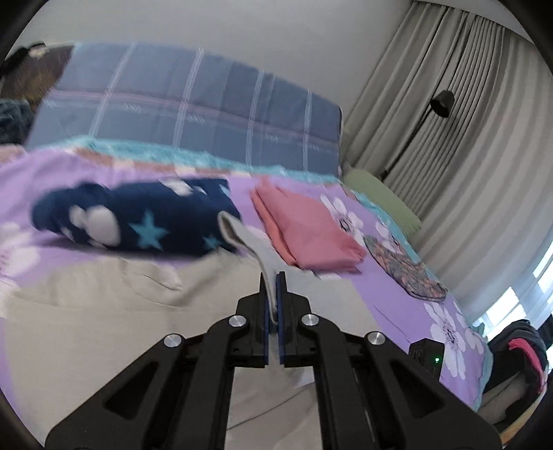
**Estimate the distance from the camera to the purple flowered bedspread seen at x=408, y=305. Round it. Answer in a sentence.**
The purple flowered bedspread seen at x=408, y=305 is at a depth of 40cm.

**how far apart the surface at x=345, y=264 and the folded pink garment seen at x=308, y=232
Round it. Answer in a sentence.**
A straight line from the surface at x=345, y=264 to the folded pink garment seen at x=308, y=232 would be 10cm long.

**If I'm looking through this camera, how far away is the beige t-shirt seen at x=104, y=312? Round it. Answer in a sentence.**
By my estimate, the beige t-shirt seen at x=104, y=312 is 17cm from the camera.

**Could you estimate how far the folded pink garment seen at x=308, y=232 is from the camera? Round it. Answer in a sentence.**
The range from the camera to the folded pink garment seen at x=308, y=232 is 44cm.

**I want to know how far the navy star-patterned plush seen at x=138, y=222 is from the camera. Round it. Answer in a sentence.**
The camera is separated from the navy star-patterned plush seen at x=138, y=222 by 25cm.

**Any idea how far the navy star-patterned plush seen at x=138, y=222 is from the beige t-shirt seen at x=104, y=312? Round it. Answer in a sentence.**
The distance separating the navy star-patterned plush seen at x=138, y=222 and the beige t-shirt seen at x=104, y=312 is roughly 13cm.

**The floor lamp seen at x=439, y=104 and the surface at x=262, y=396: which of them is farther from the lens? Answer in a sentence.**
Of the pair the floor lamp seen at x=439, y=104 and the surface at x=262, y=396, the one farther out is the floor lamp seen at x=439, y=104.

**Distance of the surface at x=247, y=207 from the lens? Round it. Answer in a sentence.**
The surface at x=247, y=207 sits 52cm from the camera.

